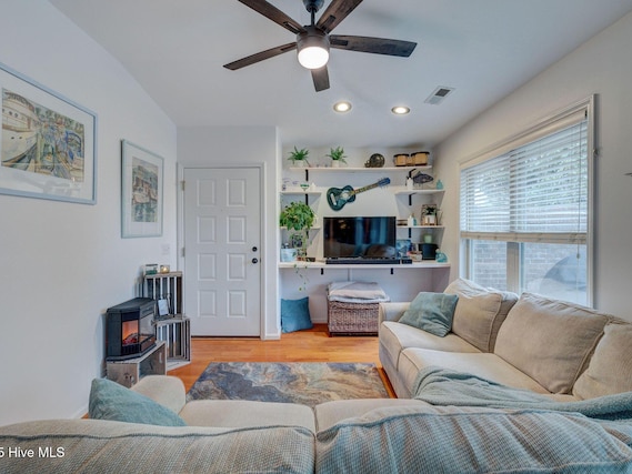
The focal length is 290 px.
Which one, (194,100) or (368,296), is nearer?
(194,100)

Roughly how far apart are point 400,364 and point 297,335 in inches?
69.4

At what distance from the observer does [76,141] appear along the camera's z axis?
1.95 m

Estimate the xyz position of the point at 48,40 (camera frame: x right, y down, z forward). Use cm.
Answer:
(-161, -118, 174)

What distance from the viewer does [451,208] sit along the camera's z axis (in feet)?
11.4

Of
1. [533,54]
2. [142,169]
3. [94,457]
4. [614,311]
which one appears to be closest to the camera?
[94,457]

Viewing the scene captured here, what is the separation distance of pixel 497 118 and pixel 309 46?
199cm

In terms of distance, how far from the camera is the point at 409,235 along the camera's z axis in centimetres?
399

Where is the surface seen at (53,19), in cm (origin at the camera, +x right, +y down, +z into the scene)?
(-160, -133, 177)

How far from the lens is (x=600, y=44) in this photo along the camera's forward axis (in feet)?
5.47

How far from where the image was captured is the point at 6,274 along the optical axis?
151cm

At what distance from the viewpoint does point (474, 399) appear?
1.16 metres

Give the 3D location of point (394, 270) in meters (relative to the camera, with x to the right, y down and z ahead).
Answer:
(1.10, 0.46, 3.97)

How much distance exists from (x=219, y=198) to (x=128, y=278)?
131 centimetres

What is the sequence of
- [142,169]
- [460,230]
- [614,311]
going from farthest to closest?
[460,230], [142,169], [614,311]

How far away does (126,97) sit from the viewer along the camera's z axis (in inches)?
96.9

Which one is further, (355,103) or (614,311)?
(355,103)

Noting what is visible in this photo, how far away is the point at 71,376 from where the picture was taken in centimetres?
192

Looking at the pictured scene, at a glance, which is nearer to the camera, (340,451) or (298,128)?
(340,451)

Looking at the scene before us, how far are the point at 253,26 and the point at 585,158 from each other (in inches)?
88.8

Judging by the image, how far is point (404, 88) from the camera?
8.32 feet

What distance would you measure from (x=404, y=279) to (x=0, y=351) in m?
3.79

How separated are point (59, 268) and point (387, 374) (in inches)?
100
